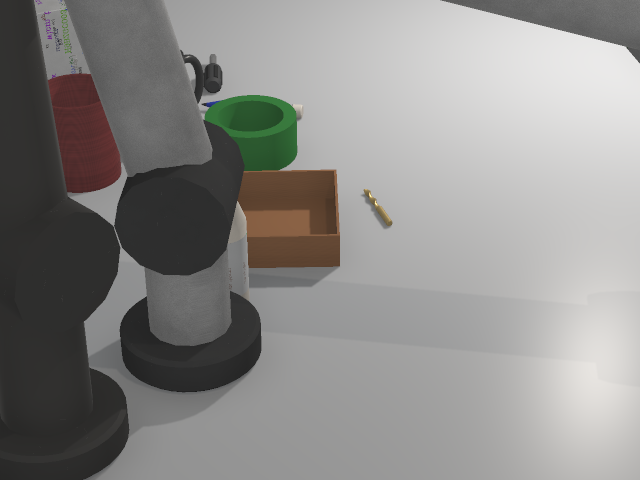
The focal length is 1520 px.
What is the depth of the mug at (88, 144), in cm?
171.3
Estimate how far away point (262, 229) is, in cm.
161.8
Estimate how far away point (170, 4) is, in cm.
213.1
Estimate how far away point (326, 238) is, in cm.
154.3
